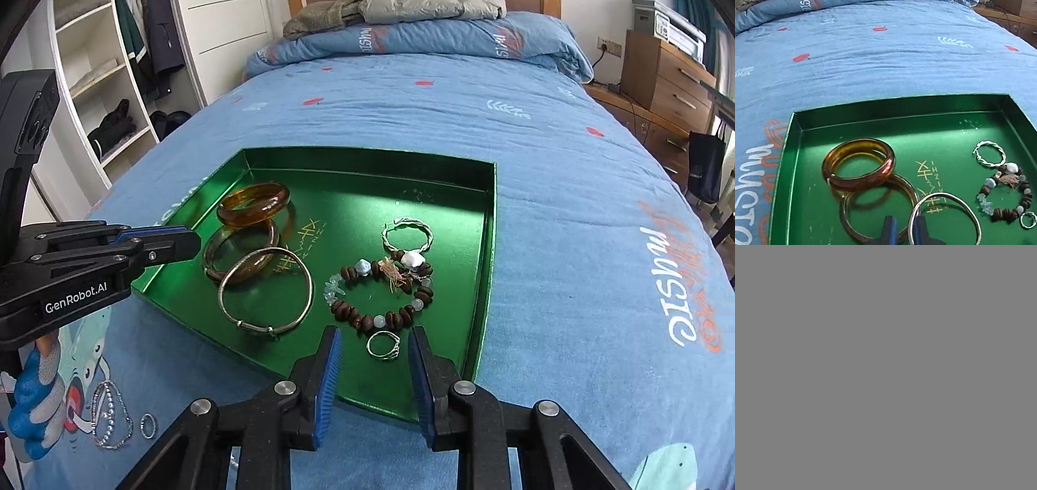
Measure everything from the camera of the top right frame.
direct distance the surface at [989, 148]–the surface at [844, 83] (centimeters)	25.6
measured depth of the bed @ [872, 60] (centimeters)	44.6
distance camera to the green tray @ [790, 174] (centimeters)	22.2
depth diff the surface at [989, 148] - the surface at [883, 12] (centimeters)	-56.7
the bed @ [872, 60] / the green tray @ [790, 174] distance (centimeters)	30.0
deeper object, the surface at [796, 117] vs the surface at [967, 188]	surface at [796, 117]
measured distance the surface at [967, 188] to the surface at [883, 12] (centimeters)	80.8
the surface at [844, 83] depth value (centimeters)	37.5
